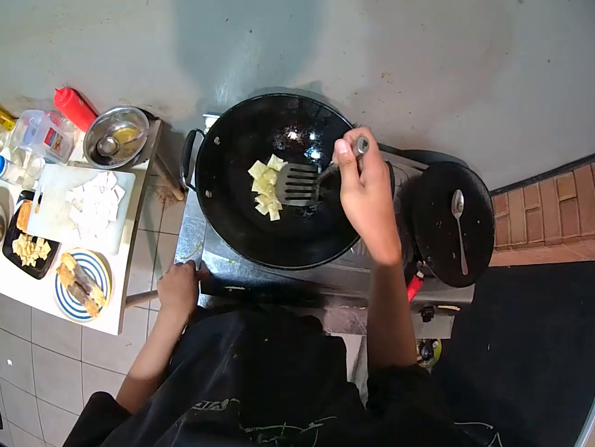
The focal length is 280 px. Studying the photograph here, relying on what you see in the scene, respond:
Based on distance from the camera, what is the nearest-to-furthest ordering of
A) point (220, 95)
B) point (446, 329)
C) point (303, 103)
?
point (303, 103)
point (220, 95)
point (446, 329)

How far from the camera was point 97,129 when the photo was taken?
59.1cm

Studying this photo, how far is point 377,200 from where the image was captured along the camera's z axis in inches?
11.67

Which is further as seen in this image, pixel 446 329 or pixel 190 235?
pixel 446 329

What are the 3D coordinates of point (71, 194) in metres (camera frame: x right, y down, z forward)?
(-0.526, -0.077, 0.503)

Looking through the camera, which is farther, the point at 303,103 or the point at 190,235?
the point at 190,235

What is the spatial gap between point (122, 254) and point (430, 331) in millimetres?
894

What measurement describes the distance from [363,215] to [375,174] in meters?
0.047

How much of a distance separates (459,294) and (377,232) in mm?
499

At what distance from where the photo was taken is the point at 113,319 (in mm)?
561

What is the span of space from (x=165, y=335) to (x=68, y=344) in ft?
4.200

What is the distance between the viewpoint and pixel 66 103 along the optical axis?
471 mm

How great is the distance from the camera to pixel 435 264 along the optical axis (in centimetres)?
58.3

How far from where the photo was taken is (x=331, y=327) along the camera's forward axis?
665 mm

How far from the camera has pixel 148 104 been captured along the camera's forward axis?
592 millimetres

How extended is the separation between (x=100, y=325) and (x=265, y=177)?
54.4 cm

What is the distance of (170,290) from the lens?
1.386 feet

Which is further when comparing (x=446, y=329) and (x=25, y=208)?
(x=446, y=329)

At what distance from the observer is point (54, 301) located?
515 millimetres

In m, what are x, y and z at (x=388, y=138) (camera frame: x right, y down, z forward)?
(0.232, -0.212, 0.660)

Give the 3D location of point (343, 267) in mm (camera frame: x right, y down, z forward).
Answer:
(95, 88, 564)

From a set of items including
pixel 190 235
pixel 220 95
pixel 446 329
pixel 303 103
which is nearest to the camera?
pixel 303 103

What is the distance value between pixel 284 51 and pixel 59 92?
0.538m
